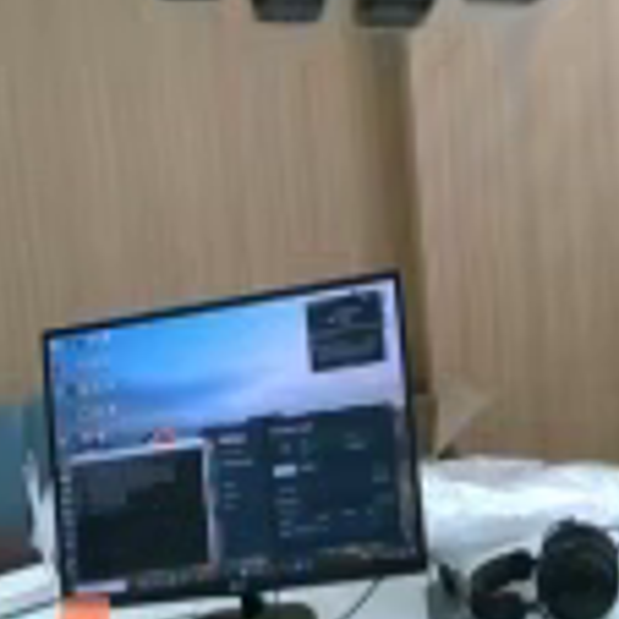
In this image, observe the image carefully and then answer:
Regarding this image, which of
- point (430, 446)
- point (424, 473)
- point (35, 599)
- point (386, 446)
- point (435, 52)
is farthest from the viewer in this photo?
point (435, 52)

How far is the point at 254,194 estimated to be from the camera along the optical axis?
2.750 m

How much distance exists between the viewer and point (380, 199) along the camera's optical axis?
278.4cm

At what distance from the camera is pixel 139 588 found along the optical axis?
1.086m

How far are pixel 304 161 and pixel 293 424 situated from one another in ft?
5.759

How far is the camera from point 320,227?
9.105 ft

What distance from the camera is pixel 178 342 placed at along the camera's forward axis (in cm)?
109.5

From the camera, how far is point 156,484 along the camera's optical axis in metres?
1.090

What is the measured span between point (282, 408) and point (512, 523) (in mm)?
382

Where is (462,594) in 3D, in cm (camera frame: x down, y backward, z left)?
(32.7, -115.6, -23.1)

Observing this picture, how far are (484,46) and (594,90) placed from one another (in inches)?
15.52

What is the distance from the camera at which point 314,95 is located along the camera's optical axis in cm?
274.1

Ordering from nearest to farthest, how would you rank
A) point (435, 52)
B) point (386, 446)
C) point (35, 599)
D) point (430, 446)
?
point (386, 446)
point (35, 599)
point (430, 446)
point (435, 52)

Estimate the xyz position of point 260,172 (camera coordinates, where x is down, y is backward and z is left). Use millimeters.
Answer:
(-376, -2746, 183)

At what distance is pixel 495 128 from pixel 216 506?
72.34 inches

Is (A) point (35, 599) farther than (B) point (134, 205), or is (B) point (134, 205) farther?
(B) point (134, 205)

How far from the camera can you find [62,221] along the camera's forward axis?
2.707 meters

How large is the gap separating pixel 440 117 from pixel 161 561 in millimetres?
1815

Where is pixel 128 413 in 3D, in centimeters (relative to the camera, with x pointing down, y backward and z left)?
(11.7, -109.6, 26.9)

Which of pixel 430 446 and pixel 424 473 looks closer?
pixel 424 473

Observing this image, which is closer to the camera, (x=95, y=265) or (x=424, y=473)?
(x=424, y=473)

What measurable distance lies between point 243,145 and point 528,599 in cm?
188.3

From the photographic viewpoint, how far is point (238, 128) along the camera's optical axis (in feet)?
8.956
